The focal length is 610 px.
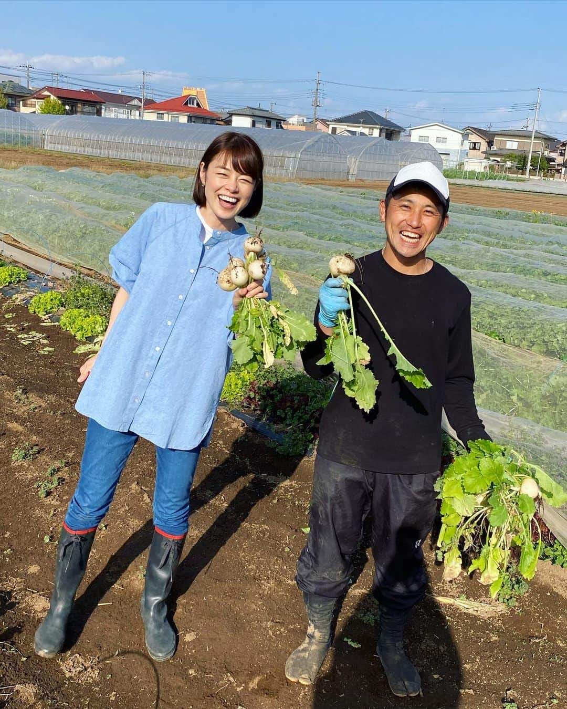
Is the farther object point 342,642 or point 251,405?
point 251,405

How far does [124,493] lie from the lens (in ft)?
11.9

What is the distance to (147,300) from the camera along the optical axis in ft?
7.34

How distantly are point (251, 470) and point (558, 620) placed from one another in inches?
77.0

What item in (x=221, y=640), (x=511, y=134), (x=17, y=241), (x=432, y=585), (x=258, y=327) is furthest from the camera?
(x=511, y=134)

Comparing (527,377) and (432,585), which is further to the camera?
(527,377)

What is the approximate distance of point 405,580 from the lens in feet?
7.83

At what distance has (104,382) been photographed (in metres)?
2.26

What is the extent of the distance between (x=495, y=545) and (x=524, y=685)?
0.84 meters

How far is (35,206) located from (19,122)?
76.5 feet

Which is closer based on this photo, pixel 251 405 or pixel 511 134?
pixel 251 405

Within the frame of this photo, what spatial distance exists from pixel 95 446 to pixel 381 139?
93.3 ft

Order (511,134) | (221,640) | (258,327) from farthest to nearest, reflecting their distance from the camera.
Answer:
(511,134) > (221,640) > (258,327)

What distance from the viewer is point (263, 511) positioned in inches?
142

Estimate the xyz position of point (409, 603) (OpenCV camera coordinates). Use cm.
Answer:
(50, 98, 242)

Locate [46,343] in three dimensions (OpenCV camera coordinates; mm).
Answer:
(-2301, -104, 5949)

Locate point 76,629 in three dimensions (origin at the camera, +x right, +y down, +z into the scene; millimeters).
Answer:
(-885, 1177, 2625)

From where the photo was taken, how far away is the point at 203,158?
226cm

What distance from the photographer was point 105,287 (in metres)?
7.20

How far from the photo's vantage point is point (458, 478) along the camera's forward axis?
2.18 meters

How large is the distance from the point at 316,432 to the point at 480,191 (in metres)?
26.8

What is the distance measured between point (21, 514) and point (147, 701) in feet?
4.73

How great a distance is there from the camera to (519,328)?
18.5ft
